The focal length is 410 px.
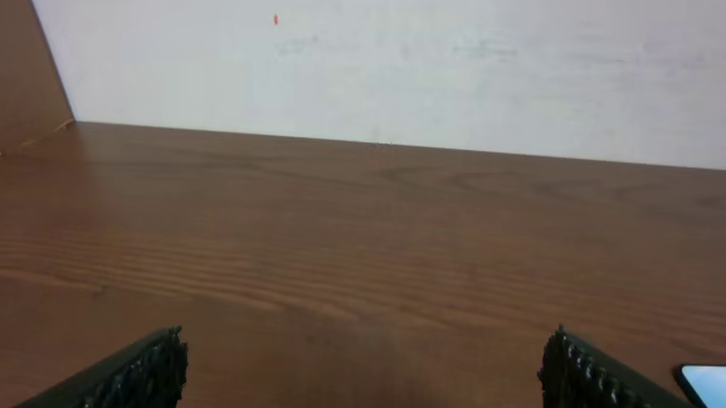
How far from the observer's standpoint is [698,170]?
57.3 cm

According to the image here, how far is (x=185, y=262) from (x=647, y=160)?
24.48 inches

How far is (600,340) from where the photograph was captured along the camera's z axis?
306 millimetres

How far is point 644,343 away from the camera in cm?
30.5

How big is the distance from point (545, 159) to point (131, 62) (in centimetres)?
61.4

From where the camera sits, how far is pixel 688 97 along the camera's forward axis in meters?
0.536

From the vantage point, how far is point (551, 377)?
9.1 centimetres

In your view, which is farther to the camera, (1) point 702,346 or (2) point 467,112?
(2) point 467,112

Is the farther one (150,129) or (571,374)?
(150,129)

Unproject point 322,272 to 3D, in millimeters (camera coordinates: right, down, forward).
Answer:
(-36, 61, 365)

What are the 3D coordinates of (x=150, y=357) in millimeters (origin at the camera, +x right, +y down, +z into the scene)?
(-42, 30, 81)

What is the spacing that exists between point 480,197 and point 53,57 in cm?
64.1

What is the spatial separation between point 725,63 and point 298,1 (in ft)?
1.809

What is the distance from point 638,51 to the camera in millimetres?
516

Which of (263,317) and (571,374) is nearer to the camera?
(571,374)

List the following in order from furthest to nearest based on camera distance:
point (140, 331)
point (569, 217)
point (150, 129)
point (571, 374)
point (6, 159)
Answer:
point (150, 129)
point (6, 159)
point (569, 217)
point (140, 331)
point (571, 374)

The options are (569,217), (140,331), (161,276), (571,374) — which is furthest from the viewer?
(569,217)

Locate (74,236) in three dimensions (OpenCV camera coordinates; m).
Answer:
(-0.281, 0.031, 0.399)

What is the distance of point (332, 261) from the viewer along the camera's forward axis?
37.8 cm

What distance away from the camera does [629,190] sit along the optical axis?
1.688 feet

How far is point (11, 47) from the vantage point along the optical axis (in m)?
0.549

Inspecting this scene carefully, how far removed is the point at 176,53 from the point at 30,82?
20.8 cm

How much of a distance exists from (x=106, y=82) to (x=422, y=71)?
46.7 cm
